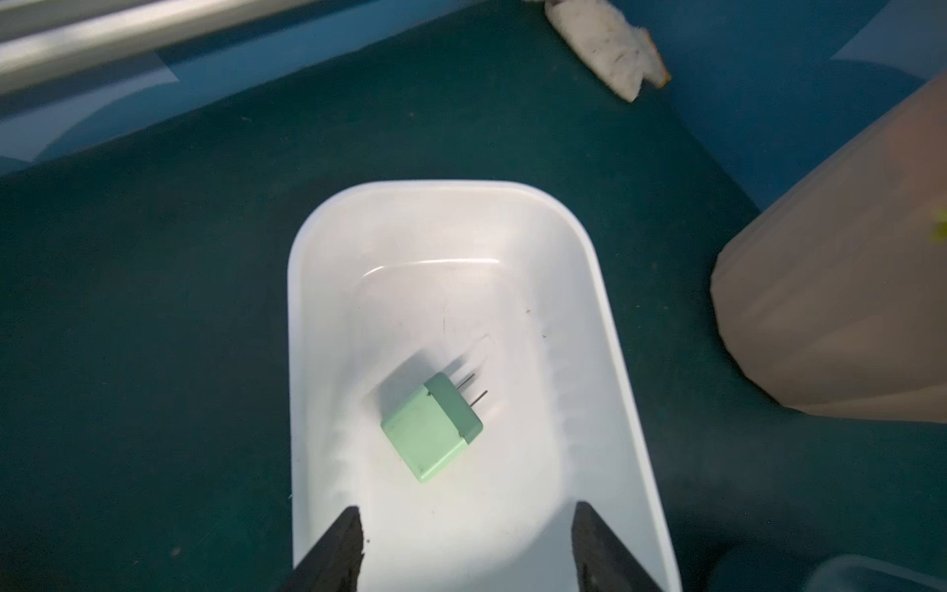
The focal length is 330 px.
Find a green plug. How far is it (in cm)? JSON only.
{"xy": [430, 435], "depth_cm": 18.1}
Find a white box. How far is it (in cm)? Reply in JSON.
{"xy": [307, 359], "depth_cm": 15.0}
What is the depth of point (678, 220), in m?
0.288
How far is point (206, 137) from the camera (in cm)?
22.8
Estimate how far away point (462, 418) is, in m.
0.186
